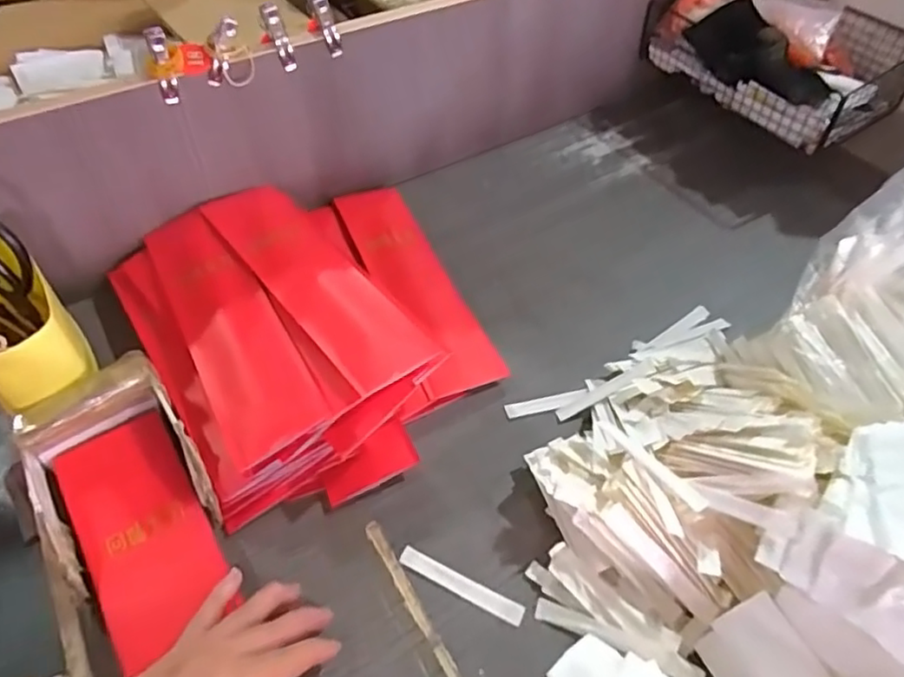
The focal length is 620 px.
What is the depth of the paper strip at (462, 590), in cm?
43.4
